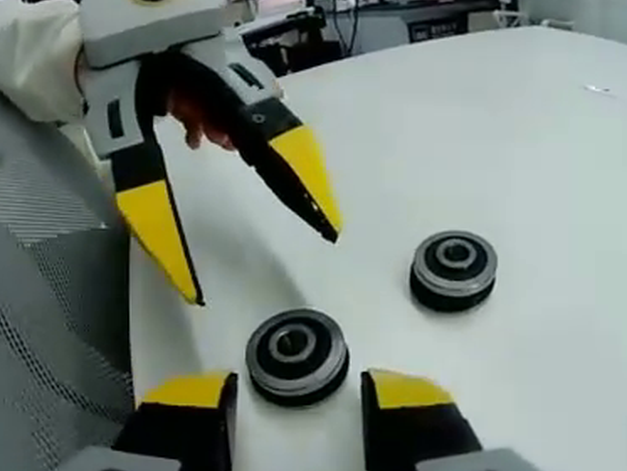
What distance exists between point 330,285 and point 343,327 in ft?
0.099

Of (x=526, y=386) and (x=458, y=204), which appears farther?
(x=458, y=204)

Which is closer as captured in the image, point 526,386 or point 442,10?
point 526,386

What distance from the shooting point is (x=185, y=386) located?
9.8 centimetres

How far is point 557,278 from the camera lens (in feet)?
0.504

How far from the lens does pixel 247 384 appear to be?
0.487 ft

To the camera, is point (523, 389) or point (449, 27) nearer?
point (523, 389)

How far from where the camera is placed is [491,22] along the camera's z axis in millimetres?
1916

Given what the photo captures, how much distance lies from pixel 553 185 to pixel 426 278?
0.471 feet

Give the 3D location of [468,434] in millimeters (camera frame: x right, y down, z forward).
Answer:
(38, 48, 70)

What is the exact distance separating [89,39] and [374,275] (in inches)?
7.40

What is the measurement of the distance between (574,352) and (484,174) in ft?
0.512

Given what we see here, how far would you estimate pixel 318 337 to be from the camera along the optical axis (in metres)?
0.140

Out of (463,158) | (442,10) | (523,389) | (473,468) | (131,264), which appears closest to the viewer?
(473,468)

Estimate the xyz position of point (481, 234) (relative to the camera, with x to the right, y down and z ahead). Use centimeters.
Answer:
(9.9, 0.1, 19.3)

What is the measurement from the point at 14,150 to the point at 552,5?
2.592 meters

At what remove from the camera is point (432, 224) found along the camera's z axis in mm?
210

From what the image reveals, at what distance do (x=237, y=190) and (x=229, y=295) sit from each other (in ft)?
0.401

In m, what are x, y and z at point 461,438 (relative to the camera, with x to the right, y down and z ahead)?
(0.035, 0.048, 0.069)

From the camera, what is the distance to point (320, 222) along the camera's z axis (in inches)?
5.89

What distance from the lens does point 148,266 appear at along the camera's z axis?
0.770 ft

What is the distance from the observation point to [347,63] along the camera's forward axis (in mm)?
630

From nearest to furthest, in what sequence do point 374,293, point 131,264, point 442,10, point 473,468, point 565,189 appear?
1. point 473,468
2. point 374,293
3. point 565,189
4. point 131,264
5. point 442,10
